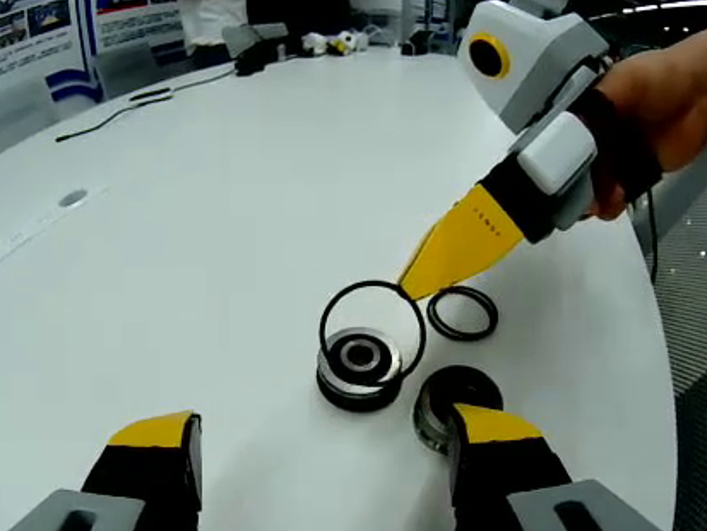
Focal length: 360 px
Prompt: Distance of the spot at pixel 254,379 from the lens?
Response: About 18.4 cm

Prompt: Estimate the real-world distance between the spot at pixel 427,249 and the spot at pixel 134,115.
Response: About 74.8 cm

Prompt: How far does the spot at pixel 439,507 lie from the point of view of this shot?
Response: About 13.3 cm

